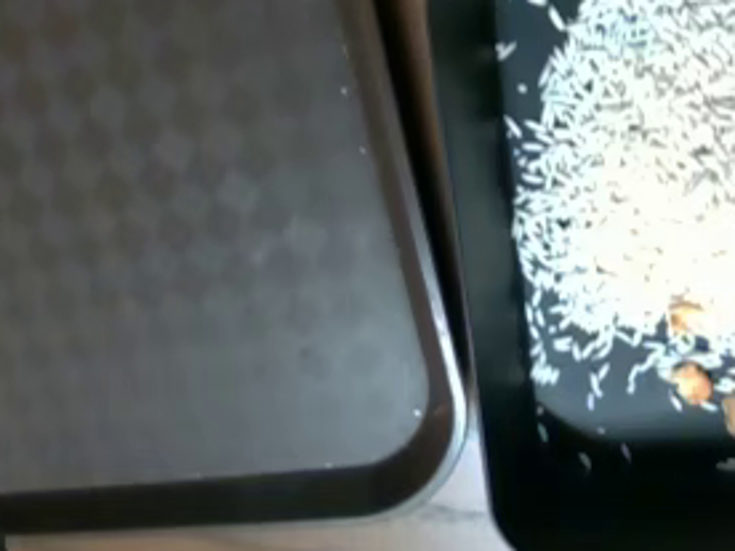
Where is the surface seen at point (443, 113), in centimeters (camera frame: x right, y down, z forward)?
(2.1, -4.4, 23.3)

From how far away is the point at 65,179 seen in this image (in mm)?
295

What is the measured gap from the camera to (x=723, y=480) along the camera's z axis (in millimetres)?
264

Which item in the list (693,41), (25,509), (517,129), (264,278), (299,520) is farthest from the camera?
(25,509)

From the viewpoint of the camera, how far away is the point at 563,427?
0.903ft

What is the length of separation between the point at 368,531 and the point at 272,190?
0.427ft

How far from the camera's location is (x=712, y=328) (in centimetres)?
24.7

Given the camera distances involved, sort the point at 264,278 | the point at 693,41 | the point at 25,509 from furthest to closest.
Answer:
1. the point at 25,509
2. the point at 264,278
3. the point at 693,41

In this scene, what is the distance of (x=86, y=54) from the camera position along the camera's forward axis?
0.28m

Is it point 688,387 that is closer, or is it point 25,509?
point 688,387

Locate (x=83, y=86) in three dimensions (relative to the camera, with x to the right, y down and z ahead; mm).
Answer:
(-89, -60, 280)

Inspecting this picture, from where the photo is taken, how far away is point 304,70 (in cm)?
25.7

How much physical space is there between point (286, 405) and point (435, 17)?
0.474ft

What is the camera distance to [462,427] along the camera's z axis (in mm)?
276

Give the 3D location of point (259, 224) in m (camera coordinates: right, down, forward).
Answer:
(-0.034, -0.016, 0.279)

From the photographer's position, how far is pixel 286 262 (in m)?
0.28

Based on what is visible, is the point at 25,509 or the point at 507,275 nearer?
the point at 507,275

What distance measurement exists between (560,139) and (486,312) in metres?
0.06

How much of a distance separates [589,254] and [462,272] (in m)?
0.04

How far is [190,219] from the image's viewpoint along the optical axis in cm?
28.6

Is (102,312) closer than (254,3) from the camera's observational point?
No
